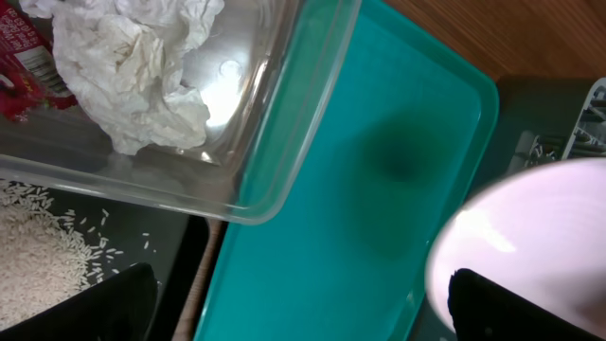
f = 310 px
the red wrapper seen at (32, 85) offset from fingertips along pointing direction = 10.9 cm
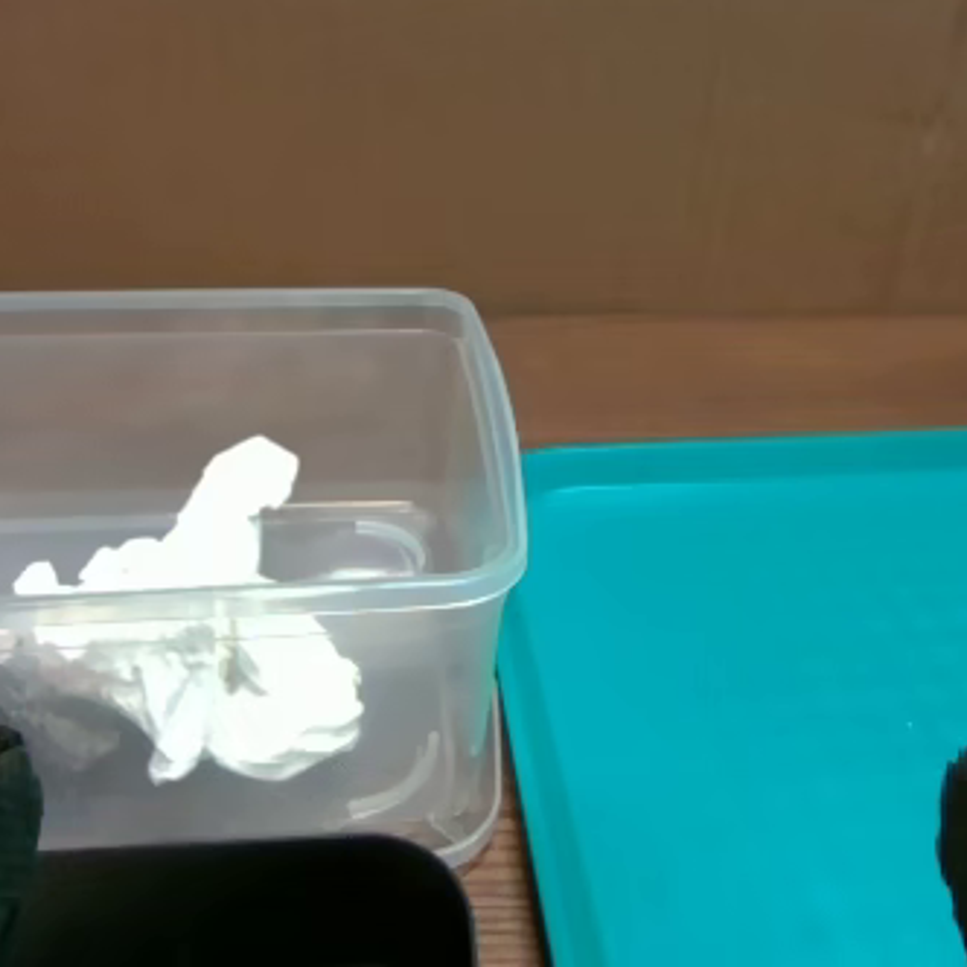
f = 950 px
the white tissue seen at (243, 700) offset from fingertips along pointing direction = 12.4 cm
